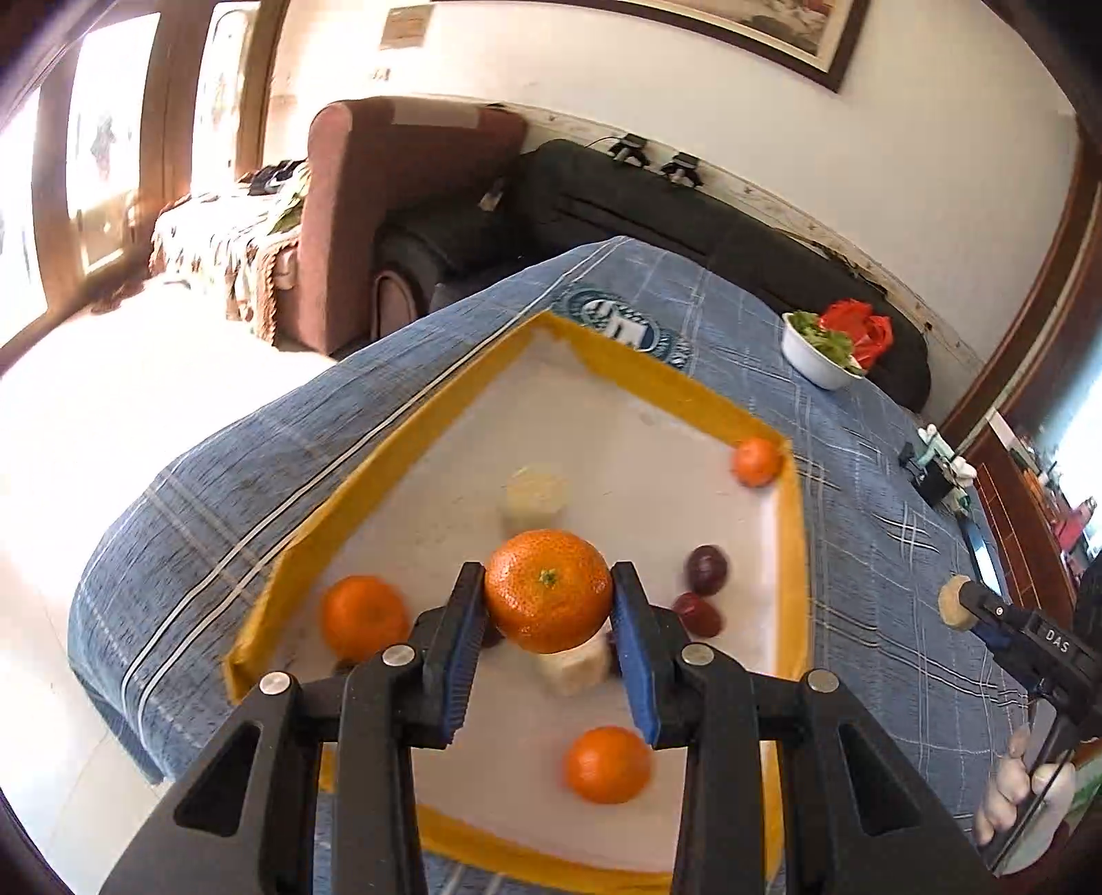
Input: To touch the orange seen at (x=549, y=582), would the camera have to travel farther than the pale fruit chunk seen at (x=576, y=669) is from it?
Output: no
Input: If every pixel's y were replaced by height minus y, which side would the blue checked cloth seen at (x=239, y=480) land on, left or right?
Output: left
